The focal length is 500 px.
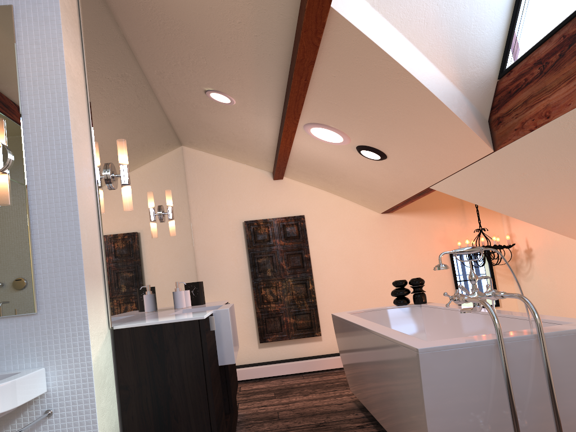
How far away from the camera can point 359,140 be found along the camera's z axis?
3.55m

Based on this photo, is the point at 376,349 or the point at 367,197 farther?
the point at 367,197

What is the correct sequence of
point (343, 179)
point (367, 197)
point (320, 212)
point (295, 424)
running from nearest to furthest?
point (295, 424) → point (343, 179) → point (367, 197) → point (320, 212)

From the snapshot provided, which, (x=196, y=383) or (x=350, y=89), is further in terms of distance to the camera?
(x=350, y=89)

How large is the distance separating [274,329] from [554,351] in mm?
3509

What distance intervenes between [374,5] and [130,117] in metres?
1.47

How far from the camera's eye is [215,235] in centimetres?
528

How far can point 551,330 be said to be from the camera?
1921 mm

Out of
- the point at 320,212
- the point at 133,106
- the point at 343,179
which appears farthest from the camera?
the point at 320,212

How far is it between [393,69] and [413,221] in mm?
3194

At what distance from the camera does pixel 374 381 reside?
8.91 feet

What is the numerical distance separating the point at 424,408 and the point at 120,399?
46.9 inches

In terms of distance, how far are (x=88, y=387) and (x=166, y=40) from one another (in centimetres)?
205

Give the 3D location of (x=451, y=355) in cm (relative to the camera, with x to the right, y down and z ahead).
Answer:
(61, 45, 186)

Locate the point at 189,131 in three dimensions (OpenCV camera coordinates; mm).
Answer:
(-942, -993, 4756)

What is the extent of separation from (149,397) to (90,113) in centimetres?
120

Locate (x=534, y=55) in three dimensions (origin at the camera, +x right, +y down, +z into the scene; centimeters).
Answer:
(119, -87, 240)

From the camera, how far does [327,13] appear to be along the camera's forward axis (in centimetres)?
210

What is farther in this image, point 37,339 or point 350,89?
point 350,89

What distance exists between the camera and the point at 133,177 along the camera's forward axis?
272 centimetres

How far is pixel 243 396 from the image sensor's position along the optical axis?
4.32 meters

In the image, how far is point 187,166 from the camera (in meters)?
5.36

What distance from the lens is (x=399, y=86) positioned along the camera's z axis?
2.58 m
